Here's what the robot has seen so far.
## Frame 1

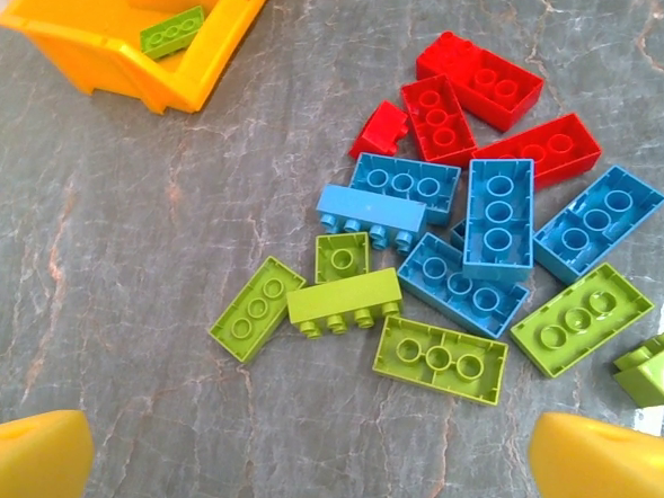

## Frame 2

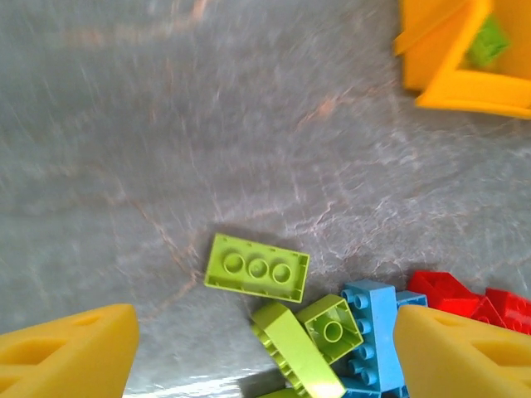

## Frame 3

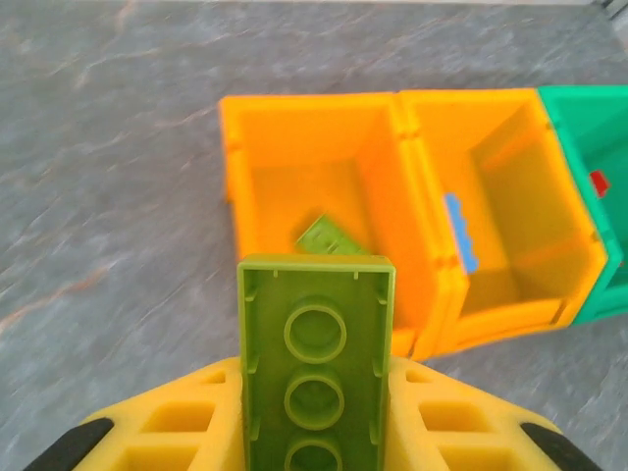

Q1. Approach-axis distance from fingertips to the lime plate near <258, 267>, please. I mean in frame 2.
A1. It's 10.1 cm.

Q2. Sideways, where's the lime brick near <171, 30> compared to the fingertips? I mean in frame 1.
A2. 12.6 cm left or so.

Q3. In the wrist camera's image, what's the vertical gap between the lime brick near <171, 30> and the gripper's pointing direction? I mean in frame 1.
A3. Offset is 9.2 cm up.

